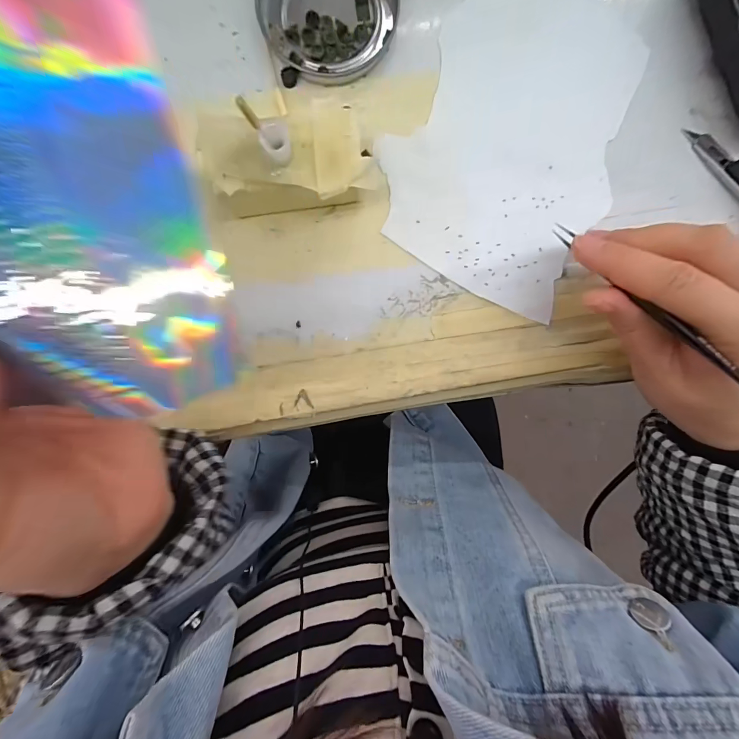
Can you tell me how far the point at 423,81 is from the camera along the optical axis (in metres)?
0.209

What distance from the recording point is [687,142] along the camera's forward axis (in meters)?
0.213

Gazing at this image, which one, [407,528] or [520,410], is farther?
[520,410]

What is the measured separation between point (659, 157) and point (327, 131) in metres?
0.199

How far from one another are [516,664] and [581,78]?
31.9 centimetres

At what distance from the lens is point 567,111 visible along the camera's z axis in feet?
0.691

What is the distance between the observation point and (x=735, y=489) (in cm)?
18.1

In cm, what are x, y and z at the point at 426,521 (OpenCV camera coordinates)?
(3.8, 10.1, 23.4)

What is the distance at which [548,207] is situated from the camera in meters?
0.213

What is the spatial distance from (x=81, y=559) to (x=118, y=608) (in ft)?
0.102

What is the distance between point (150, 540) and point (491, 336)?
20.9 centimetres

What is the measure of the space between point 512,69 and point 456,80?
3.4 centimetres

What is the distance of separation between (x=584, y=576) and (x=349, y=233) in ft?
0.824

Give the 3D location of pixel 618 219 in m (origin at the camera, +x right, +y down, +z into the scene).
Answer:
(0.151, -0.091, 0.215)

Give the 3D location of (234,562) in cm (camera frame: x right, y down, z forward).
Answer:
(-8.2, 11.8, 21.5)

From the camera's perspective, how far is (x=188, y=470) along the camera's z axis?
0.625 ft

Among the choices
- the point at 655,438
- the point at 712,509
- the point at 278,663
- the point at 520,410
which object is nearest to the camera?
the point at 278,663

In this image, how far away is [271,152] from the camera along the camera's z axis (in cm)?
16.9

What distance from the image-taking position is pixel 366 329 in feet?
0.713

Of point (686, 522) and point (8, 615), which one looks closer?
point (8, 615)

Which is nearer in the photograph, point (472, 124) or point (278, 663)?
point (278, 663)

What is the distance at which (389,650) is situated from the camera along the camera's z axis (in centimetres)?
16.6

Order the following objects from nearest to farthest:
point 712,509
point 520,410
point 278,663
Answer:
point 278,663 < point 712,509 < point 520,410
